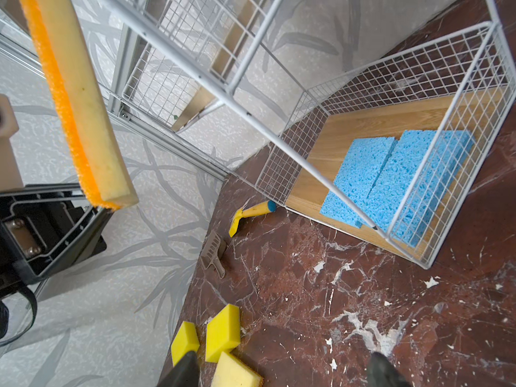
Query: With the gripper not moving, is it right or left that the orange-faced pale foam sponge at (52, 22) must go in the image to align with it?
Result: Right.
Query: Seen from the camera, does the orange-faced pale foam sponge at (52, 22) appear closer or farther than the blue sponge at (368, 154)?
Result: Closer.
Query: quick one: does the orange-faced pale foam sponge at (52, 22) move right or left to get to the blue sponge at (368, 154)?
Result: Right.
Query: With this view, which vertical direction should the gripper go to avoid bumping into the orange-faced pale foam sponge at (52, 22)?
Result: Down.
